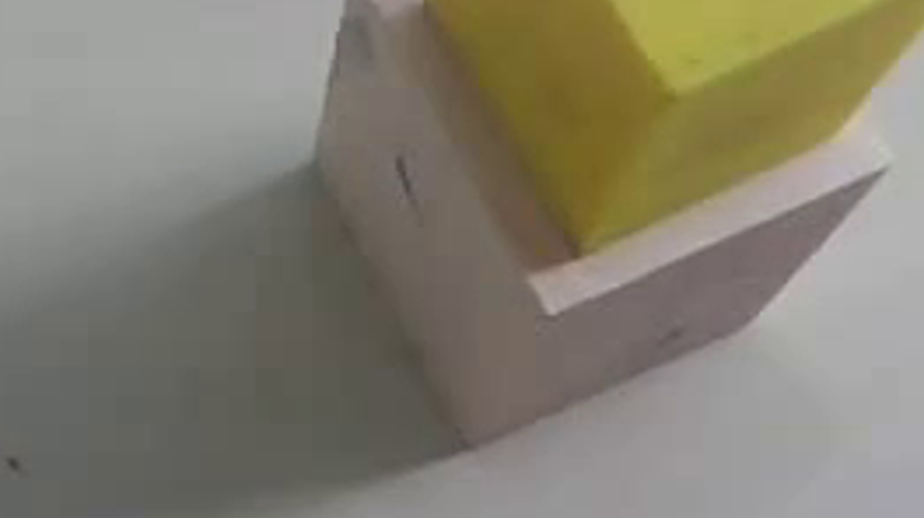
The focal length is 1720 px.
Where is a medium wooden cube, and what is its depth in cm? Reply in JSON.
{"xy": [526, 323], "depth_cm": 31.8}
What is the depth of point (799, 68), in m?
0.275
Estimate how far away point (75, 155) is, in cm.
39.6
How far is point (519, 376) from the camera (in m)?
0.343
